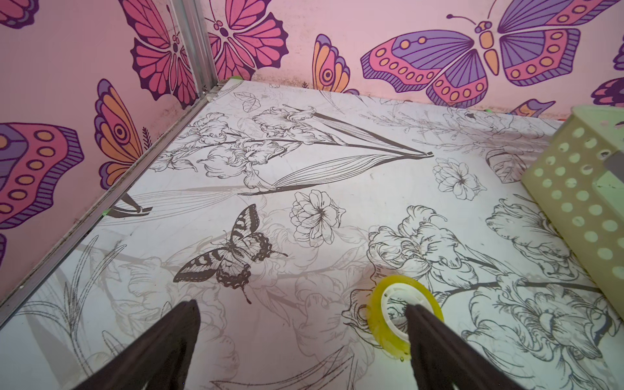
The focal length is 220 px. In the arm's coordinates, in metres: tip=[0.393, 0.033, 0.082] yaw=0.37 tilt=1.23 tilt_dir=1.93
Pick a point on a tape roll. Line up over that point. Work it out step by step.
Tape roll: at (397, 290)
Going straight down, the gripper lands at: (301, 350)
Gap right in the picture ≈ 0.072 m
Gap up in the picture ≈ 0.033 m
Picture right, in the arm's axes = (cos(yaw), sin(yaw)) = (cos(0.37), sin(0.37)) = (0.932, 0.362)
Picture up, in the arm's axes = (-sin(yaw), cos(yaw)) = (-0.362, 0.932)
Move = gap right × picture right + gap up × picture up = 0.072 × (0.932, 0.362) + 0.033 × (-0.362, 0.932) = (0.055, 0.057) m
Goal = tip + move = (0.393, 0.033) + (0.055, 0.057) = (0.448, 0.090) m
Distance to move = √(0.055² + 0.057²) = 0.079 m
Lined up before moving (within 0.02 m)? 0.079 ≥ 0.02, so no
